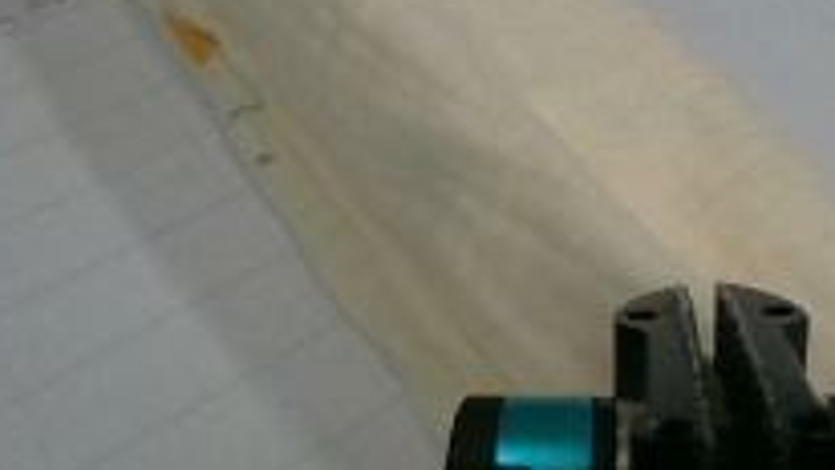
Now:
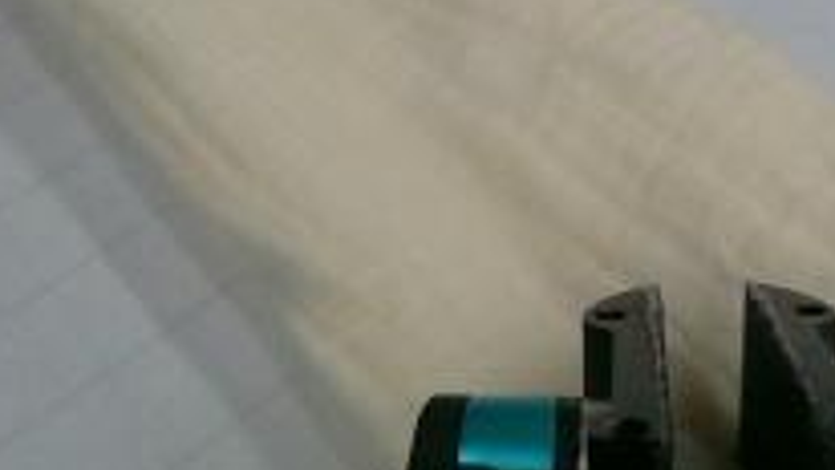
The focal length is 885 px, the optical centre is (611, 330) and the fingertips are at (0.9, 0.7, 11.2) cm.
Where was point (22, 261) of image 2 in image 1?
[142, 297]
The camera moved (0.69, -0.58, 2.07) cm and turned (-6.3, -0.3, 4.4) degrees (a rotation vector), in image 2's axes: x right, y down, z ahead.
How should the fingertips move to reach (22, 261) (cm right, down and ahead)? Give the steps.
In image 1: (142, 297)
Lens distortion: small
With the camera's turn undone = (142, 297) rotated by (6.3, 0.3, -4.4) degrees = (139, 235)
Parallax in x = 139 − 22 = 117 px
Pixels from centre = 139 − 611 = -472 px
Depth = (focal length × move right − pixels from centre × move ahead) / parallax = (885 × 0.69 − (-472) × 2.07) / 117 = (610.65 − (-977.04)) / 117 = 1587.69 / 117 = 13.6 cm
Right of the camera ≈ -9.2 cm
Down from the camera ≈ -1.1 cm
From the fingertips = (right, down, depth) − fingertips = (-9.2, -1.1, 13.6) − (0.9, 0.7, 11.2) = (-10.1, -1.8, 2.4) cm
Between the fingers? no
